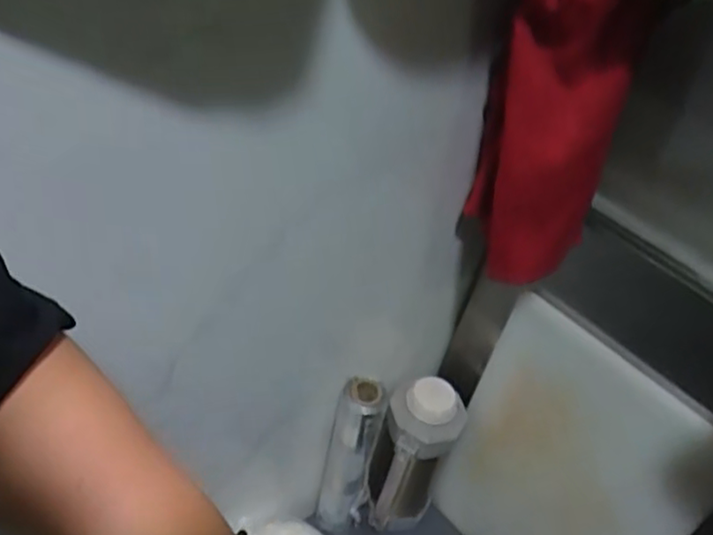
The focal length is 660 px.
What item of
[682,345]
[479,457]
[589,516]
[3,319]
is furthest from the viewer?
[479,457]

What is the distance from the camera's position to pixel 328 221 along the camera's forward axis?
2.920ft

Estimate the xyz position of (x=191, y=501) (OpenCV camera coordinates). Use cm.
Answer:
(-7.2, 10.2, 28.6)

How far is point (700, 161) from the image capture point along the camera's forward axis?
853 millimetres

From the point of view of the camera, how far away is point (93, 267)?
1043mm

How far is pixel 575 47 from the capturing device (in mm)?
674

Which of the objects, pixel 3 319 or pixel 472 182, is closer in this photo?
pixel 3 319

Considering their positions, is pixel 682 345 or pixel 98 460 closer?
pixel 98 460

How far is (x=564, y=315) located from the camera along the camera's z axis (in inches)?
39.56

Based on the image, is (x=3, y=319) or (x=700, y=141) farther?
(x=700, y=141)

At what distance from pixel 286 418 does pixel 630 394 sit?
0.581 meters

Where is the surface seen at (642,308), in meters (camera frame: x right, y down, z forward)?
(0.419, 0.059, 0.972)

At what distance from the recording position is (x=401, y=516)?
4.458 feet

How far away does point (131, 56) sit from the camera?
52.0cm

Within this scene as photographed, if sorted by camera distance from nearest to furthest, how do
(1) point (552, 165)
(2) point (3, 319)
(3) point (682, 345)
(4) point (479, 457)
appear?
(2) point (3, 319)
(1) point (552, 165)
(3) point (682, 345)
(4) point (479, 457)

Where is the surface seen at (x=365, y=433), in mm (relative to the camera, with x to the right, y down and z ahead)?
(15, 268, 1064)

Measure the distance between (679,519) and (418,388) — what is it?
444mm

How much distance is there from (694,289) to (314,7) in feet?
2.159

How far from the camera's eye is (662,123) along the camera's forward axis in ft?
2.664

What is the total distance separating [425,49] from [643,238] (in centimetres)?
40.8

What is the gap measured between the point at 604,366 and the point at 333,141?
0.529 meters

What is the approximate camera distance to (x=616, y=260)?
36.98 inches

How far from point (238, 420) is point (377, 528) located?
395 millimetres
